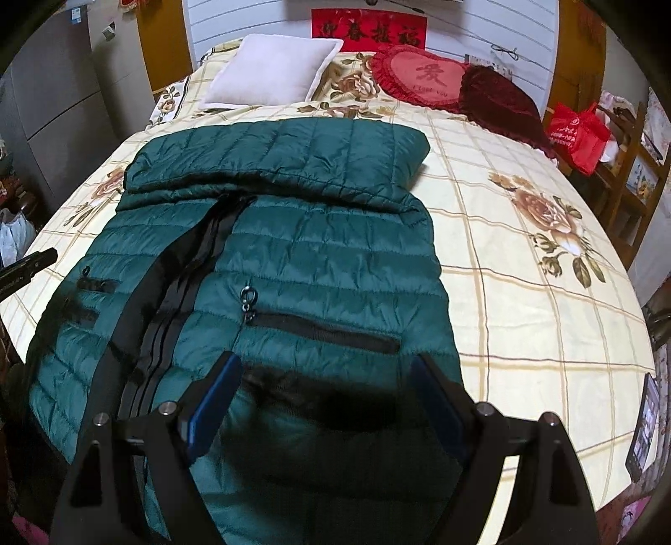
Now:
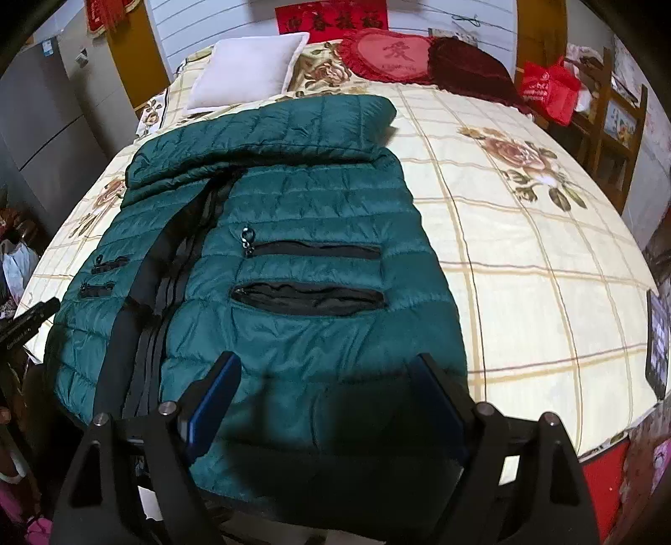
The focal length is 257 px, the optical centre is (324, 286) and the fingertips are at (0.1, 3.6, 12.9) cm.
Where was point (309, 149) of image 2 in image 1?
[331, 189]
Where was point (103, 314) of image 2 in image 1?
[84, 355]
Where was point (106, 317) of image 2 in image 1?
[86, 362]
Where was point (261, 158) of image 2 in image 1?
[275, 187]
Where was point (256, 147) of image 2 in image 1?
[270, 174]
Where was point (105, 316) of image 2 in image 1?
[85, 359]
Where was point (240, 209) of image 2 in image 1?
[242, 255]
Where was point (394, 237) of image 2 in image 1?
[417, 332]
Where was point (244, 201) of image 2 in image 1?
[249, 243]
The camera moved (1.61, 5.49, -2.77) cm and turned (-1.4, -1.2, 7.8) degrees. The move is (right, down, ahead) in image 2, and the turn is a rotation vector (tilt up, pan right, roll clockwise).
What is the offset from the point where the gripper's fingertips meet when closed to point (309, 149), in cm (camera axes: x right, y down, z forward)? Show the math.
Same point in image 1: (331, 189)
Lens distortion: too large to triangulate
Depth by eye ≈ 26.9 cm
Right of the camera ≈ -1.7 cm
Down from the camera ≈ -15.9 cm
From the fingertips = (right, down, depth) - fingertips = (-1.7, -15.9, 26.9) - (0.1, 3.6, 12.9) = (-1.8, -19.5, 14.0) cm
Would the fingertips close on that exact spot? no
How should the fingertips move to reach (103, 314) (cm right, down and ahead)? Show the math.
Same point in image 1: (84, 355)
Lens distortion: too large to triangulate
Depth by eye ≈ 17.5 cm
Right of the camera ≈ -20.8 cm
Down from the camera ≈ 2.7 cm
From the fingertips = (right, down, depth) - fingertips = (-20.8, 2.7, 17.5) - (0.1, 3.6, 12.9) = (-20.9, -0.9, 4.6) cm
Would the fingertips close on that exact spot? no
